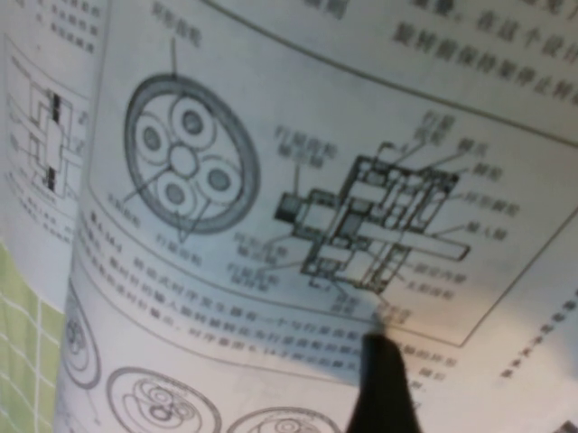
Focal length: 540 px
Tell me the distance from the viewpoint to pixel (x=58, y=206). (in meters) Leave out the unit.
0.19

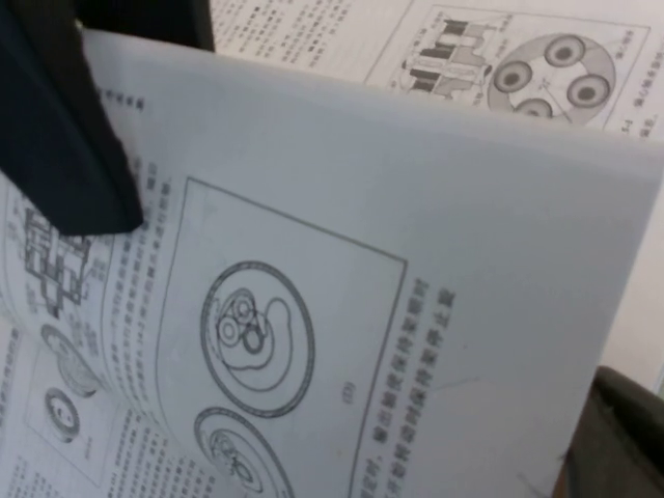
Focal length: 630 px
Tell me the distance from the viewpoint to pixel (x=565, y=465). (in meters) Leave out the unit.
0.07

